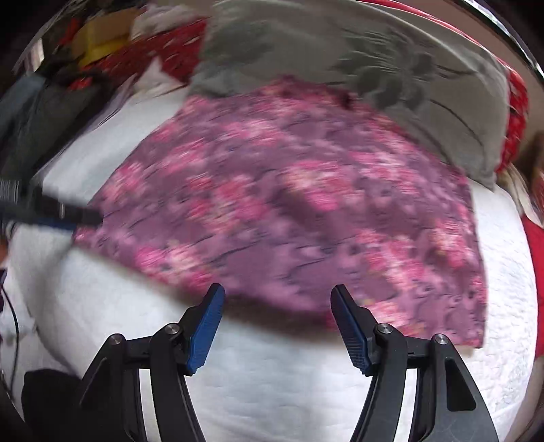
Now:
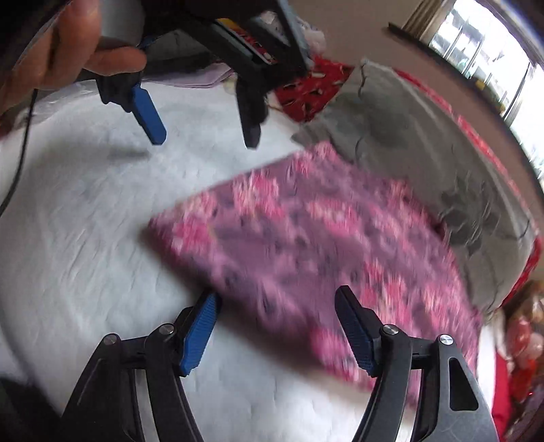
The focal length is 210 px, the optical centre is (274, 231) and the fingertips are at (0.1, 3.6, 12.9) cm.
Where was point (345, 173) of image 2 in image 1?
[210, 111]
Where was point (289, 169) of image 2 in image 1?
[149, 145]
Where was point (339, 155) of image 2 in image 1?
[212, 96]
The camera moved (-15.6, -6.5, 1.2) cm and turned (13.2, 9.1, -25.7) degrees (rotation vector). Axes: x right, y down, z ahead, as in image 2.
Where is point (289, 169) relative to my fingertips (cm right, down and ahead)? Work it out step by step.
Match in image 1: (149, 145)
Lens distortion: too large to triangulate
Depth ≈ 20.7 cm
Right of the camera ≈ 1.5 cm
Down from the camera ≈ -6.4 cm
From the fingertips = (right, down, depth) − fingertips = (1.5, -6.4, 20.7) − (0.1, 3.6, 12.9) = (1.4, -10.0, 7.8) cm
If I closed now, would that point be between the fingertips? no
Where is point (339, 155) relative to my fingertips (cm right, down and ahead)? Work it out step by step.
Match in image 1: (212, 96)
Lens distortion: large, but it has little effect on this depth
Corrected for the turn = (212, 96) rotated by (-13.2, -9.1, 25.7) degrees = (235, 133)
Shift in x = 235 − 339 = -104 px
Pixels from centre = 235 − 274 = -39 px
Depth = (focal length × move right − pixels from centre × move ahead) / shift = (210 × (-15.6) − (-39) × 1.2) / (-104) = (-3276 − (-46.8)) / (-104) = -3229.2 / (-104) = 31.0 cm
Right of the camera ≈ 10.5 cm
Down from the camera ≈ -12.4 cm
From the fingertips = (right, down, depth) − fingertips = (10.5, -12.4, 31.0) − (0.1, 3.6, 12.9) = (10.4, -16.0, 18.1) cm
If I closed now, would that point be between the fingertips? no
